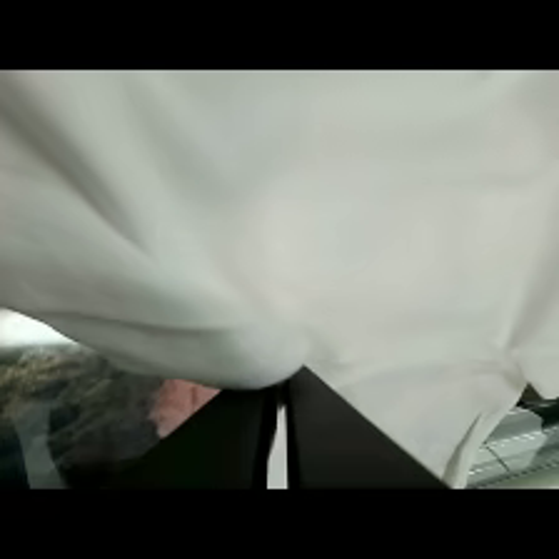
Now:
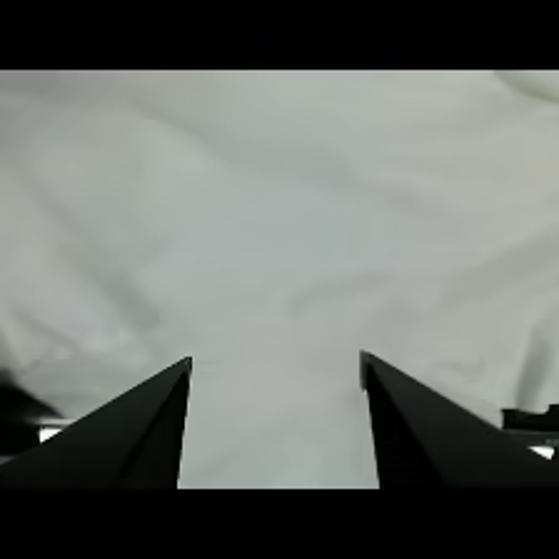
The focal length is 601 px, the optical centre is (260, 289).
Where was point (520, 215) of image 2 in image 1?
out of view
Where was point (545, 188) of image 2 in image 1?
out of view
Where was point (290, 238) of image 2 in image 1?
[331, 251]
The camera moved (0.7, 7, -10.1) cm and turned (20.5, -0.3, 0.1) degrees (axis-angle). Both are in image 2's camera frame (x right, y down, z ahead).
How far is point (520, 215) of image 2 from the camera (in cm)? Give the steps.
Same point in image 1: out of view, so can't triangulate
Depth ≈ 31.0 cm
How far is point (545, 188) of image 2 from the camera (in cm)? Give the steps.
Same point in image 1: out of view, so can't triangulate
Depth ≈ 31.1 cm
